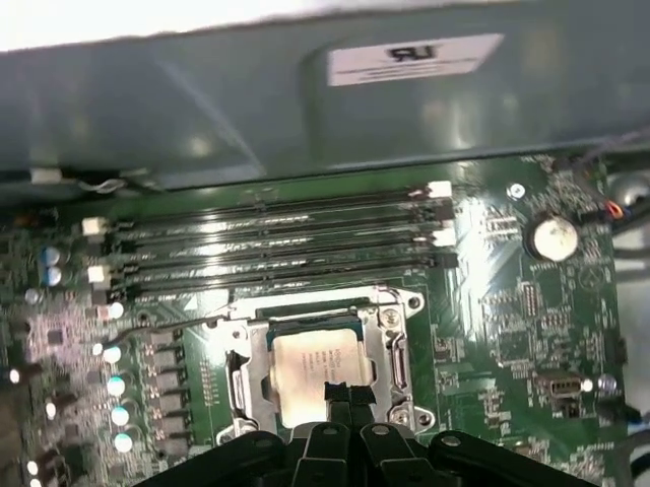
pixel (538, 146) behind the grey case wall at pixel (306, 101) (depth): 87 millimetres
the open metal-framed socket at pixel (393, 350) behind pixel (81, 121) (depth): 88 millimetres
the cpu at pixel (317, 363) camera range: 182 millimetres
pixel (81, 325) distance from lens: 190 millimetres
deeper object, pixel (24, 256) vs pixel (493, 454): pixel (24, 256)
